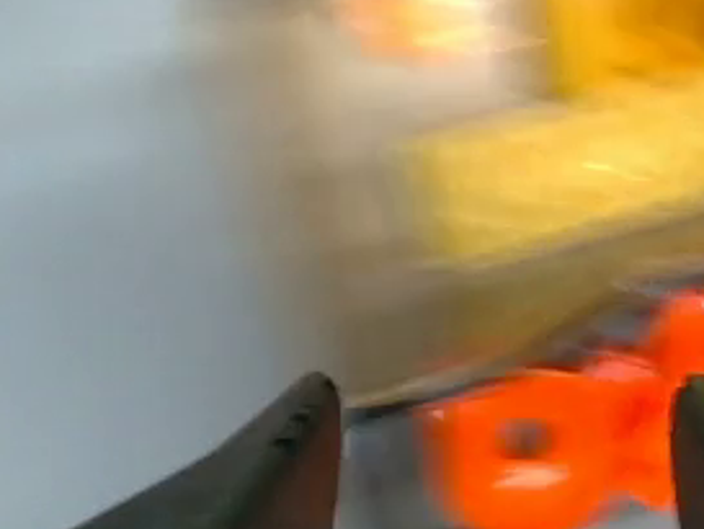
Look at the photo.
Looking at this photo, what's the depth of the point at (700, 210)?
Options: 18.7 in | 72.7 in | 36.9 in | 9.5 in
9.5 in
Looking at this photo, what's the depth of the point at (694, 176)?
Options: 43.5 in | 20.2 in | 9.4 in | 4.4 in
9.4 in
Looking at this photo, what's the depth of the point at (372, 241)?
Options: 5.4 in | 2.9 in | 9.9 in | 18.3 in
9.9 in
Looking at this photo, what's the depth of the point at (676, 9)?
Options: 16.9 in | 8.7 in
8.7 in
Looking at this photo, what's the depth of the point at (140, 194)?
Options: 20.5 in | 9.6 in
9.6 in
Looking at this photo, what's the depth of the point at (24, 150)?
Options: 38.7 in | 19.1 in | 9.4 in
9.4 in
